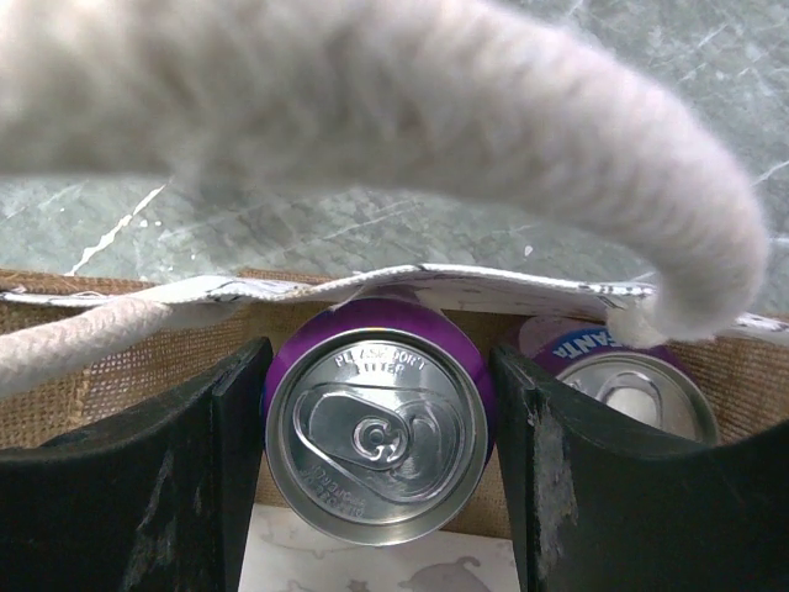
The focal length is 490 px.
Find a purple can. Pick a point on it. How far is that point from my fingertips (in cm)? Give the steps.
Where the fingertips would meet: at (393, 347), depth ≈ 14.9 cm
Purple can: at (379, 401), depth ≈ 11.9 cm
Forward = object depth - fingertip depth = 11.9 - 14.9 = -3.0 cm
Right of the fingertips ≈ -0.3 cm
Down from the fingertips ≈ 1.0 cm
Distance = √(forward² + right² + down²) = √((-3.0)² + (-0.3)² + 1.0²) = 3.2 cm
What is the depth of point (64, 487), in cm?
4.9
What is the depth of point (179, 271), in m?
0.273
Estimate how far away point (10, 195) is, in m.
0.284
